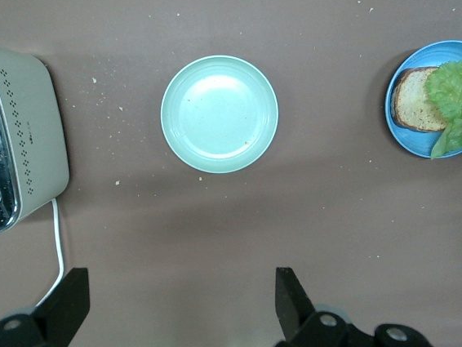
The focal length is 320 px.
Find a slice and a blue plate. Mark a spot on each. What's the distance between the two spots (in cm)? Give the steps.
Slice: at (414, 112), depth ≈ 53.7 cm
Blue plate: at (219, 110), depth ≈ 55.0 cm
Offset across the image ≈ 33.2 cm
Depth offset = 55.0 − 53.7 = 1.3 cm
Distance = √(offset across the image² + depth offset²) = √(33.2² + 1.3²) = 33.2 cm
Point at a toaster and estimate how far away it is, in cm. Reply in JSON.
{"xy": [3, 162], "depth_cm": 38.6}
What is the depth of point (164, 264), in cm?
60.5
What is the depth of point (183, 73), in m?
0.524
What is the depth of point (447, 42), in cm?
52.3
